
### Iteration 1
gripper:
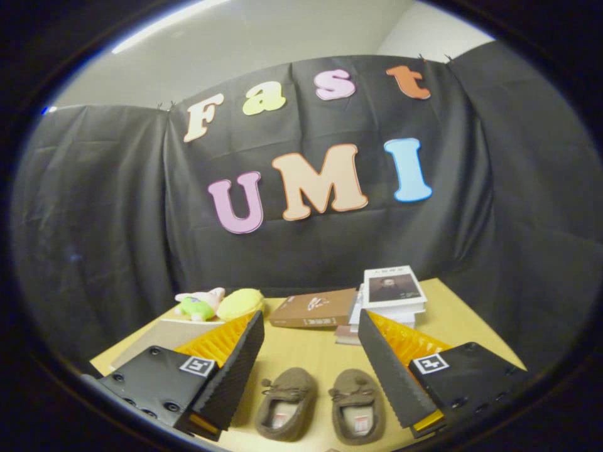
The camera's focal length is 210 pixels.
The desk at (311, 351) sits 17.9 inches from the camera.

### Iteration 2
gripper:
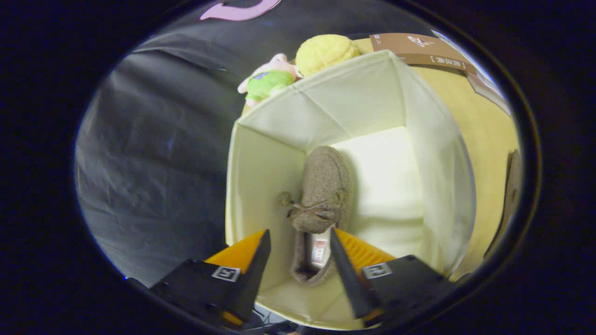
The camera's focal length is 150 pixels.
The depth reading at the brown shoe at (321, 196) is 7.5 inches.
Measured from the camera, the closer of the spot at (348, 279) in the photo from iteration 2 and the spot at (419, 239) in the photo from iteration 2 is the spot at (348, 279) in the photo from iteration 2.

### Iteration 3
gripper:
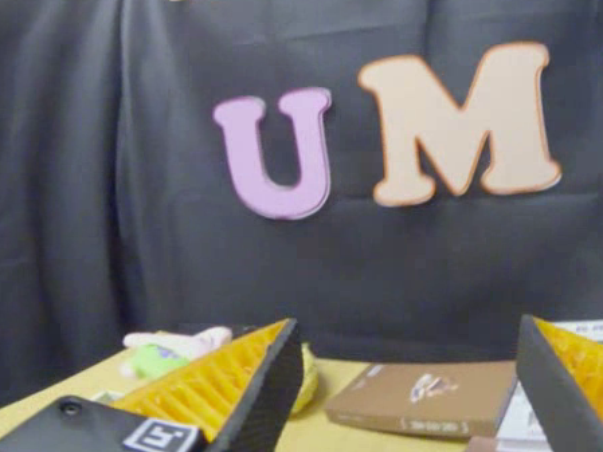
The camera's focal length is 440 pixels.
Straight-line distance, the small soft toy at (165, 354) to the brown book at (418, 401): 18.0 inches.
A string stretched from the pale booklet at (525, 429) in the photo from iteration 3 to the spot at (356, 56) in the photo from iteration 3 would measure 33.1 inches.
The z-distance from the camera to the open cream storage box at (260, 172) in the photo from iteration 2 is 7.7 inches.
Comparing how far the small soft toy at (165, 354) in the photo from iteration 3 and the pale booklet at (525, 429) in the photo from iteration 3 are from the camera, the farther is the small soft toy.
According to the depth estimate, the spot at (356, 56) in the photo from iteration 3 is 33.7 inches from the camera.
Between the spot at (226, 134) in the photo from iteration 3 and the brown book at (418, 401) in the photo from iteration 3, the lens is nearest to the brown book at (418, 401) in the photo from iteration 3.
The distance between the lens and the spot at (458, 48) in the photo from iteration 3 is 29.6 inches.
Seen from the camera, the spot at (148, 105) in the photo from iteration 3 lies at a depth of 45.1 inches.
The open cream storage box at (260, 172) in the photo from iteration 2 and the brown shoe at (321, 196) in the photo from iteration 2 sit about 3.4 inches from each other.
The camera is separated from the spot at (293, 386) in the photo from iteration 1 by 10.6 inches.
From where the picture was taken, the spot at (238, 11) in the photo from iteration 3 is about 38.5 inches away.
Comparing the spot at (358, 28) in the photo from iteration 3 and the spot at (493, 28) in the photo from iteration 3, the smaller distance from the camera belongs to the spot at (493, 28) in the photo from iteration 3.
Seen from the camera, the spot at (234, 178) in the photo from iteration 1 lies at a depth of 38.4 inches.
